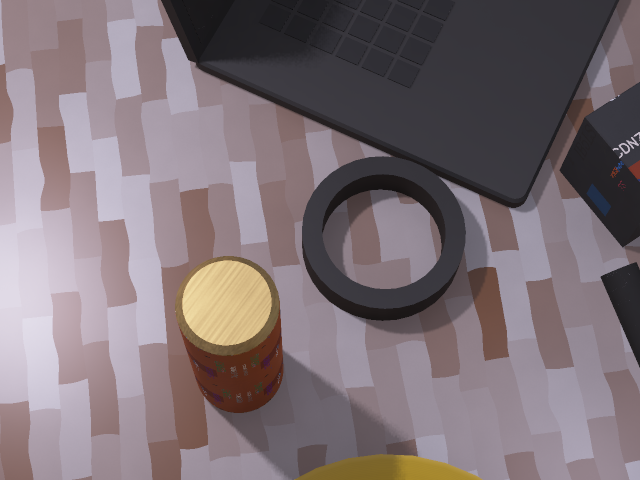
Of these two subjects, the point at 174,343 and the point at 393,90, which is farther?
the point at 393,90

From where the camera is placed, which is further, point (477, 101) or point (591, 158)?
point (477, 101)

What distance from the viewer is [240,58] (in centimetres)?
79.7

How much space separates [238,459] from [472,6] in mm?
340

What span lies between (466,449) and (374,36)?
0.279 m

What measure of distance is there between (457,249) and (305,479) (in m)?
0.168

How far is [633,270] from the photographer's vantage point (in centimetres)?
68.1

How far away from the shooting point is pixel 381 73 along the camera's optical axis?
794 mm

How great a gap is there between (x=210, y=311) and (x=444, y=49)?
0.290 metres

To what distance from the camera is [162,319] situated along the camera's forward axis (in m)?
0.744

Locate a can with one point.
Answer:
(232, 332)

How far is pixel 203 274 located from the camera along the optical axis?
613 mm

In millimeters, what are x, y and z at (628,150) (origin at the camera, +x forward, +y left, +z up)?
(704, -180, 52)

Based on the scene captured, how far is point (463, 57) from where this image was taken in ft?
2.624

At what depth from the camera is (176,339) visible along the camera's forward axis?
29.11 inches

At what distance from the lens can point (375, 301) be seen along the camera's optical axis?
725 mm

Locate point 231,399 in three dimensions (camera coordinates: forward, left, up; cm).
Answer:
(68.8, 5.0, -9.1)
